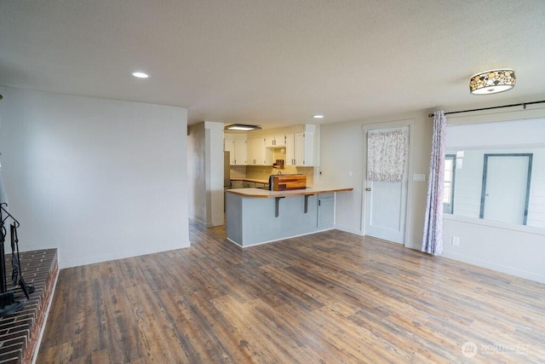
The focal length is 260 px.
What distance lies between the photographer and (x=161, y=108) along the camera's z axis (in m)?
4.13

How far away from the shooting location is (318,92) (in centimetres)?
330

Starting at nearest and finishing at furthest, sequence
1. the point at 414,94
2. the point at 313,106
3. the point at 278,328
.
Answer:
the point at 278,328, the point at 414,94, the point at 313,106

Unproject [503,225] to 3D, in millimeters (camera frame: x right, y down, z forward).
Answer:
(3146, 591, 3570)

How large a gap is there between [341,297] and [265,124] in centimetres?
423

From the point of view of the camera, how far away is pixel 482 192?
149 inches

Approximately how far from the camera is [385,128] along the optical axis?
4.91 meters

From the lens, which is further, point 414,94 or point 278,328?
point 414,94

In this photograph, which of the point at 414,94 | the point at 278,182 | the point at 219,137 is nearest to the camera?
the point at 414,94

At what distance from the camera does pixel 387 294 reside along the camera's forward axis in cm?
295

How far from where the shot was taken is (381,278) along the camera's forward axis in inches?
133

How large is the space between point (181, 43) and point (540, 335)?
12.6ft

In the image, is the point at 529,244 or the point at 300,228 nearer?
the point at 529,244

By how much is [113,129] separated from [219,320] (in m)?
3.06

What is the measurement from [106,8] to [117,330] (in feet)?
8.05

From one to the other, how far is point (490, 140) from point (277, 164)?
4516 mm

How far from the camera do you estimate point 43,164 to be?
338cm

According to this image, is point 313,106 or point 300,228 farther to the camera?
point 300,228

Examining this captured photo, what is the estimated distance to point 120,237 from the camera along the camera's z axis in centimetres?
396

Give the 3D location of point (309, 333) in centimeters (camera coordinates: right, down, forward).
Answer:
(32, 131, 226)

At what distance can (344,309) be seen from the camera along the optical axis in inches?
104

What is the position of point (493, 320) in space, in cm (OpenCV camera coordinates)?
(209, 131, 248)

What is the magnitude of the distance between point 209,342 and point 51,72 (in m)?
2.96
